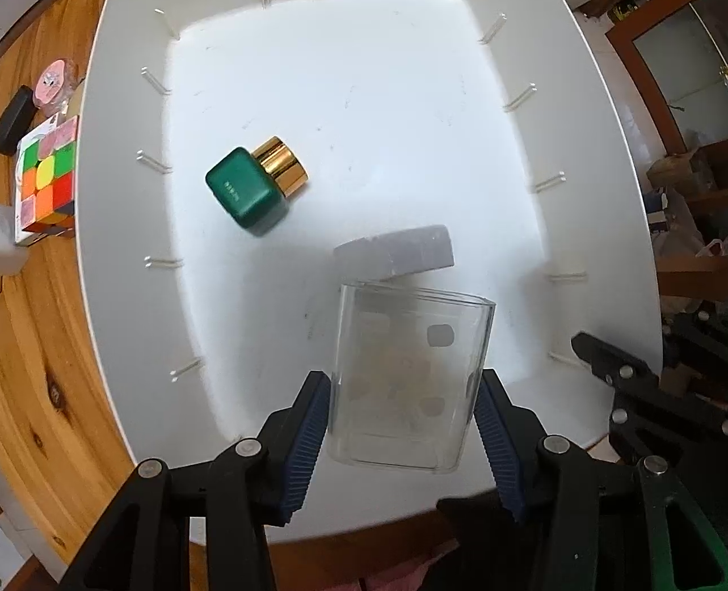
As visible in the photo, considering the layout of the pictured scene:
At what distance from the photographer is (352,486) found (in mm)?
139

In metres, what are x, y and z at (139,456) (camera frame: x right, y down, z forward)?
(-0.094, 0.065, 0.111)

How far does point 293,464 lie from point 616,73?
158.6cm

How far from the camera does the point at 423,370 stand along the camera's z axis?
0.118 meters

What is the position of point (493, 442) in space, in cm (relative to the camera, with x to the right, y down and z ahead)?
(3.6, 4.2, 8.9)

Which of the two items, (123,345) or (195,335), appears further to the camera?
(195,335)

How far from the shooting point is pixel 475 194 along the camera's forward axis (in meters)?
0.201

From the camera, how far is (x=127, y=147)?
0.460 feet

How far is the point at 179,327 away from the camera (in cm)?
17.6

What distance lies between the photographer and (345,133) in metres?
0.194

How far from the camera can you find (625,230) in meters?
0.134

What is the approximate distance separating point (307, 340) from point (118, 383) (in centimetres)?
10.9

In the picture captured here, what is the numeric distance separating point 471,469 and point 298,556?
170 mm

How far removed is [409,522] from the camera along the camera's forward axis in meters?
0.211

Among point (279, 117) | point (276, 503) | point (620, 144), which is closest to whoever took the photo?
point (276, 503)

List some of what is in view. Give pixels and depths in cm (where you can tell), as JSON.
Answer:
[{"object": "clear cup", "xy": [409, 382]}, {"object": "bench", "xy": [18, 342]}, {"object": "green bottle", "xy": [248, 189], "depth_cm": 15.5}, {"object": "cube", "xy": [45, 180]}, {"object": "white block", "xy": [395, 254], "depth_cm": 19.9}, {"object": "black case", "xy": [12, 118]}]

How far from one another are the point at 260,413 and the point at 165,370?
0.067 metres

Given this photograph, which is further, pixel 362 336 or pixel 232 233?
pixel 232 233
